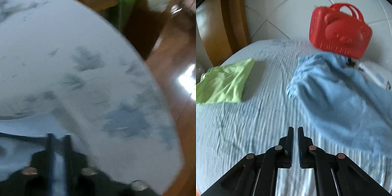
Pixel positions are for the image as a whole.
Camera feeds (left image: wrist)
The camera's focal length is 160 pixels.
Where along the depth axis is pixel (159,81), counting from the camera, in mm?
1381 millimeters from the camera.
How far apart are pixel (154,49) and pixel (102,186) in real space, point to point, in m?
Roughly 1.733 meters in a straight line.
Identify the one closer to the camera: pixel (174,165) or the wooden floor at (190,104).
Pixel (174,165), I think.
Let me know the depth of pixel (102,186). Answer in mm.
That's 71 millimeters.
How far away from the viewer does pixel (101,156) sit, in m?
Somewhere near 0.198 meters.
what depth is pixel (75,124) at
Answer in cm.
Its depth is about 21.3 centimeters.
